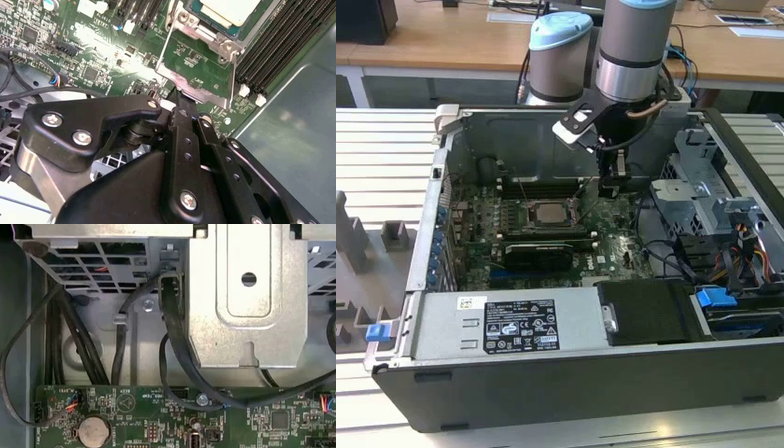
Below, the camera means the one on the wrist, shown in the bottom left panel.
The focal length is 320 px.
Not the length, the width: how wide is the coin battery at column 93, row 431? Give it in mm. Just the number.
22
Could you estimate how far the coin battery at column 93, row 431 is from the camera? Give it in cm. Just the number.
20.2
